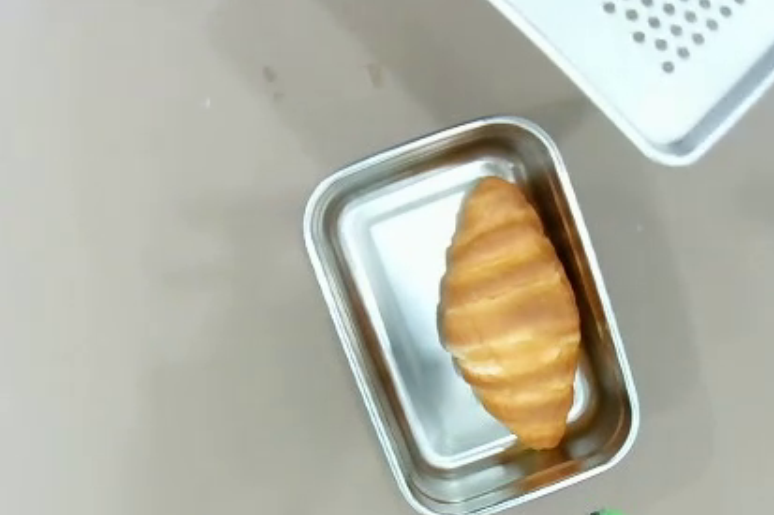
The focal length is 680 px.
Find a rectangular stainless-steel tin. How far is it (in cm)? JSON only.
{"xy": [381, 216], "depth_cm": 36.4}
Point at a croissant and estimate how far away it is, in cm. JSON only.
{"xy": [510, 313], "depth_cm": 32.7}
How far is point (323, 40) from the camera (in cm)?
34.7
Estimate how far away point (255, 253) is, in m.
0.371
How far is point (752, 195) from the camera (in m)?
0.350
